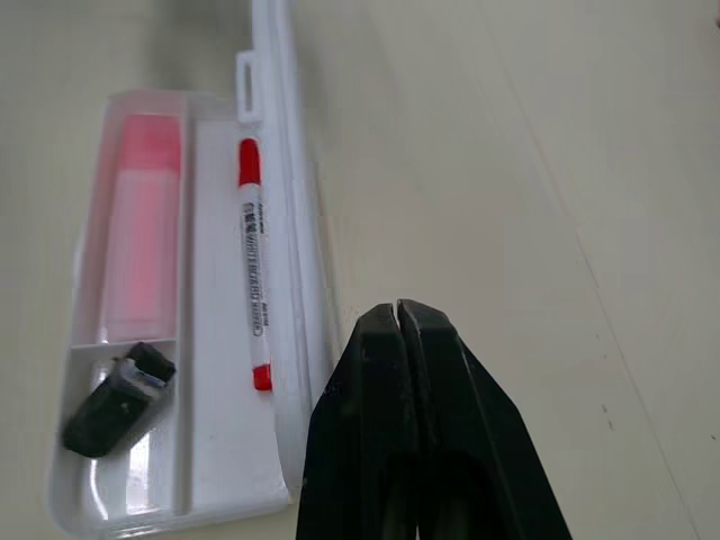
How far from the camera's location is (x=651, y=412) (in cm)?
22.3

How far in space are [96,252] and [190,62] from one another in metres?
0.132

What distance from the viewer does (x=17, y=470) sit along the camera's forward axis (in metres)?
0.151

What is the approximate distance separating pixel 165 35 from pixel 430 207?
18.7 centimetres

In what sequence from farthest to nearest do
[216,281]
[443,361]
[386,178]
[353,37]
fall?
[353,37] → [386,178] → [216,281] → [443,361]

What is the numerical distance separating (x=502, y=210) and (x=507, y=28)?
0.623ft

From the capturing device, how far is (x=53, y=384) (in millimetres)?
166

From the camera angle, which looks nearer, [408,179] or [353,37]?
[408,179]

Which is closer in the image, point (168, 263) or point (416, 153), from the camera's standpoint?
point (168, 263)

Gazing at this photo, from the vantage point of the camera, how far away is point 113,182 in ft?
0.674

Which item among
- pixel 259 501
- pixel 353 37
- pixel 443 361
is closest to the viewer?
pixel 443 361

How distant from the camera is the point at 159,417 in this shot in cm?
16.7

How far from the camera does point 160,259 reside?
188mm

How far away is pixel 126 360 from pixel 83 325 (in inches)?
1.18

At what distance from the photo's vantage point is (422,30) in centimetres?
32.5

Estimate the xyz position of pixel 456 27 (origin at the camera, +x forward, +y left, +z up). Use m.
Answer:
(0.338, -0.078, 0.187)

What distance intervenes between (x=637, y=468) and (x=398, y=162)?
197 millimetres

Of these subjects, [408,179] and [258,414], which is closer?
[258,414]

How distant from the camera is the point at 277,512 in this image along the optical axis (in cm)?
16.0

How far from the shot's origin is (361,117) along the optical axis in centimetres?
26.7

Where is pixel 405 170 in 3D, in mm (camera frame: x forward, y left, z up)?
(256, -29, 58)

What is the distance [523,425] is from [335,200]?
0.599 feet

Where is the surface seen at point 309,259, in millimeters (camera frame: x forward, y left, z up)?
(109, 11, 3)
